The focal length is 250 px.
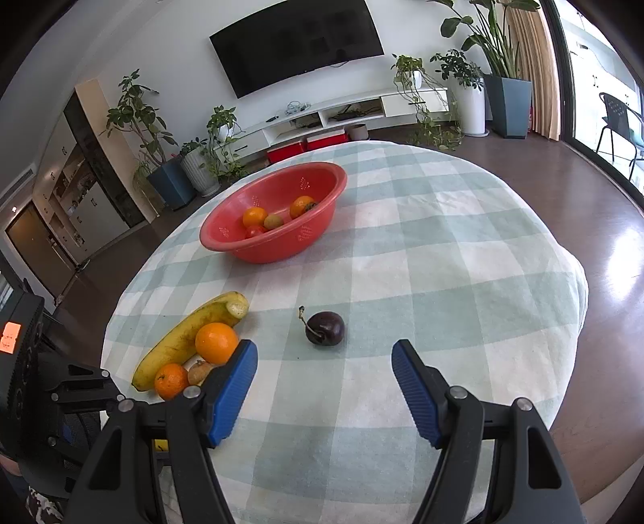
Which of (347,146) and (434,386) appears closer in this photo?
(434,386)

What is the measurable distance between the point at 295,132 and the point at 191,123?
1095 mm

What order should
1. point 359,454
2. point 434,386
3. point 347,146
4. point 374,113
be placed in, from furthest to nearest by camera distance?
point 374,113
point 347,146
point 359,454
point 434,386

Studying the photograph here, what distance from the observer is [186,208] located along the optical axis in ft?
7.134

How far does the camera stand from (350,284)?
0.222 m

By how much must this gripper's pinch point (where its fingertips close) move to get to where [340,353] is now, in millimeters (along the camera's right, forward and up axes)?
(12, 50, -19)

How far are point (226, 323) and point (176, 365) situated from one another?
6.4 cm

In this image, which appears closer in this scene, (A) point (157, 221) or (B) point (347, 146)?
(B) point (347, 146)

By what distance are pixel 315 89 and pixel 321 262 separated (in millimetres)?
2148

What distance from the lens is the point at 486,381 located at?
125 mm

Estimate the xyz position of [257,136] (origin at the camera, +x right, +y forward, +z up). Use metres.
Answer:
(-0.539, 1.751, 1.191)

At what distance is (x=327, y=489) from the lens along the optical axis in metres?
0.111

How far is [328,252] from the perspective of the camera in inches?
10.24

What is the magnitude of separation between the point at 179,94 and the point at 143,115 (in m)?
0.420

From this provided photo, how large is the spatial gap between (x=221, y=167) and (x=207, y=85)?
867 mm

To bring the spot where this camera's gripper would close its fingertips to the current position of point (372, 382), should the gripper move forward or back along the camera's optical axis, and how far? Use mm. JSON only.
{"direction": "forward", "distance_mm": 26}

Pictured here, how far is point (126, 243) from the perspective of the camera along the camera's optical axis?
7.901ft

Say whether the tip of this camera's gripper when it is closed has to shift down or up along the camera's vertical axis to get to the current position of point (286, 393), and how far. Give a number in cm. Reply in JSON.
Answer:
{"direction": "down", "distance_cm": 4.8}

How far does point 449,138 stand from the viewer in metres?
1.397

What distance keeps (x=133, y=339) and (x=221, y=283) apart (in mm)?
172

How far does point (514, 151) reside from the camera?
3.894 feet

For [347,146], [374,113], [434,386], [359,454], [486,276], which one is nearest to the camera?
[434,386]

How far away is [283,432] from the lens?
0.482 feet

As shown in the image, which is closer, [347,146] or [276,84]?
[347,146]

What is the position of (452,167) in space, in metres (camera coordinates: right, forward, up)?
(0.200, 0.314, 0.172)

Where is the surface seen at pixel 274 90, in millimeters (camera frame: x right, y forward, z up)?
(-420, 1662, 1656)

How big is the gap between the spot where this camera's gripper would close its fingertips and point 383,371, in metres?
0.057
